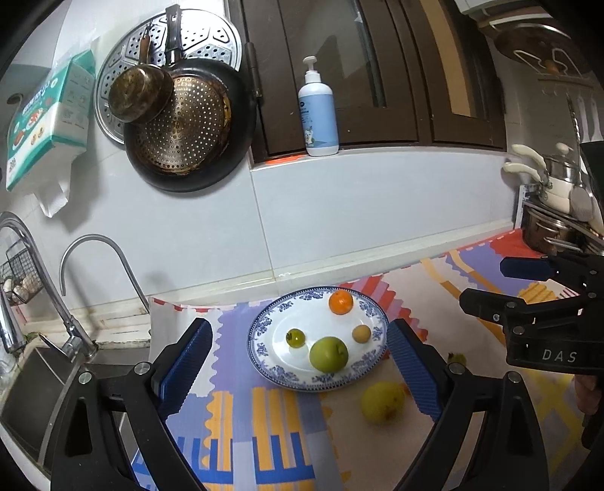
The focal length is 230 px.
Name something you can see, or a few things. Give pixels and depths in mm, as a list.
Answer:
- green apple [328, 354]: 259 mm
- blue-patterned plate [264, 353]: 316 mm

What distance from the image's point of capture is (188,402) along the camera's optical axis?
0.251 meters

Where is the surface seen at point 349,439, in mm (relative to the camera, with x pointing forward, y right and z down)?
(189, 54, 198)

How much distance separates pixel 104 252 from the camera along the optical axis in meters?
0.358

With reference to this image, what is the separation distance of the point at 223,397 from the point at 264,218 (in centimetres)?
29.0

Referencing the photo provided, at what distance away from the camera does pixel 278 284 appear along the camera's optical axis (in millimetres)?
432

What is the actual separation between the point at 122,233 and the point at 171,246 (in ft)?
0.367

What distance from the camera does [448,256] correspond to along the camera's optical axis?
0.454m

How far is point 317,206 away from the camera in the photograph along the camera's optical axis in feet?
1.294

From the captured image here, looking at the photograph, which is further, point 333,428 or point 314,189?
point 314,189

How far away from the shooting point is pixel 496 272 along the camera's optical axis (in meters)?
0.375

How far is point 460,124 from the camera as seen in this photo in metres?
0.413

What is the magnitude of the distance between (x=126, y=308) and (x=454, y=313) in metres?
0.663

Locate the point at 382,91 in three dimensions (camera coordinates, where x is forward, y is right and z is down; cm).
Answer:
(37.6, 17.7, -34.9)

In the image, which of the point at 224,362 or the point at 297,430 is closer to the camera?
the point at 297,430

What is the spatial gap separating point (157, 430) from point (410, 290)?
43.7cm

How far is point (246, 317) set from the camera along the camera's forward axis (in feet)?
1.333
